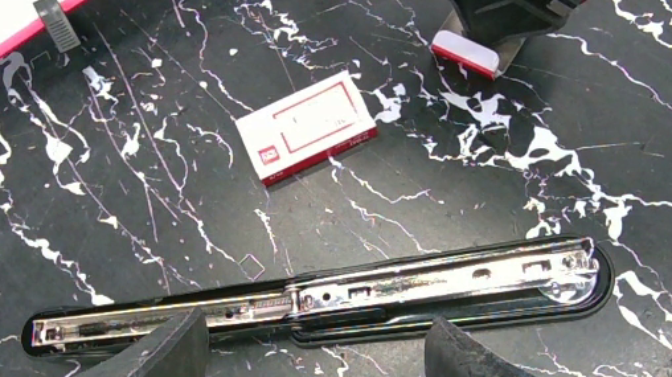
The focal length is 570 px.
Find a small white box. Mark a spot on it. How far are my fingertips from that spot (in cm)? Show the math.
Where the fingertips would meet: pixel (311, 327), depth ≈ 14.9 cm
Small white box: pixel (316, 122), depth ≈ 30.8 cm
Forward = object depth − fingertip depth = 30.8 − 14.9 = 15.9 cm
Right of the fingertips ≈ 0.1 cm
Down from the fingertips ≈ -9.1 cm
Total distance = √(forward² + right² + down²) = √(15.9² + 0.1² + (-9.1)²) = 18.3 cm
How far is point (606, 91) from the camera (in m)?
0.297
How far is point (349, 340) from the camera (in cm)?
28.5
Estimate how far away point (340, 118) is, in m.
0.306
